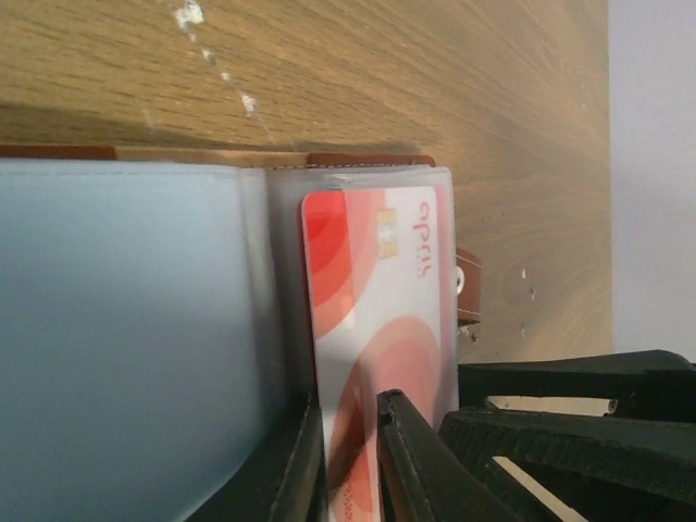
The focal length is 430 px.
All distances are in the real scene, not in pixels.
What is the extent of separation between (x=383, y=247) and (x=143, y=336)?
54 millimetres

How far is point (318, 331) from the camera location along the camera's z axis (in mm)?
81

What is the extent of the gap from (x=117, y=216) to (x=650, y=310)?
628mm

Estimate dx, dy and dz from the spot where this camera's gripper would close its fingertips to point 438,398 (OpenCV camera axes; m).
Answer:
(0.026, 0.004, 0.028)

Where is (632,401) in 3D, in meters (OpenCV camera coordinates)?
(0.093, 0.045, 0.138)

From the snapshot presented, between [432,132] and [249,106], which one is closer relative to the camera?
[249,106]

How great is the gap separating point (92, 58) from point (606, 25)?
55.4 cm

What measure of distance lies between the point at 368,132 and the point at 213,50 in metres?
0.050

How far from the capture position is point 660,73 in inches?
19.30

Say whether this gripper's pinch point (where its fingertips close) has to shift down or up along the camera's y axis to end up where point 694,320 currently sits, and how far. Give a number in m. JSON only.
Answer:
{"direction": "down", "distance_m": 0.031}

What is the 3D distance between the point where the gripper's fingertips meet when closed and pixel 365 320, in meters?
0.023

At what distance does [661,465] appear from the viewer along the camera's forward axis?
0.315ft

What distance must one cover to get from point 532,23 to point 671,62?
0.370 m

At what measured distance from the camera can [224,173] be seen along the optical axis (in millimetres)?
76

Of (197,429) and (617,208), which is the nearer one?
(197,429)

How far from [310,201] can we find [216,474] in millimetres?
51

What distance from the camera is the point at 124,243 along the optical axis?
6.2cm

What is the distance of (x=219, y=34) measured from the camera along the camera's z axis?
0.081 meters

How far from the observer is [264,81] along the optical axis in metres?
0.090

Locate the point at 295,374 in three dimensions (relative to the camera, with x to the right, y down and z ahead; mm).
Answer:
(-11, 23, 88)

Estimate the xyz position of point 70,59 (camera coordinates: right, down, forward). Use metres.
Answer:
(-0.040, -0.030, 0.062)

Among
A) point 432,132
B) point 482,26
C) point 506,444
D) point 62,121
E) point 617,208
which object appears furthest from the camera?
point 617,208

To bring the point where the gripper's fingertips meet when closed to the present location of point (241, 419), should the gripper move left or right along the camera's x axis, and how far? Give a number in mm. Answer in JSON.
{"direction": "left", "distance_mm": 20}

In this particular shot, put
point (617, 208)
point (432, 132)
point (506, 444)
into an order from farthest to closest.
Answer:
point (617, 208) > point (432, 132) > point (506, 444)

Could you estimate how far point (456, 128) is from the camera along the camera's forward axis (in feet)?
0.538

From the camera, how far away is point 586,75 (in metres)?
0.371

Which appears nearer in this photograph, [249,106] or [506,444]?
[249,106]
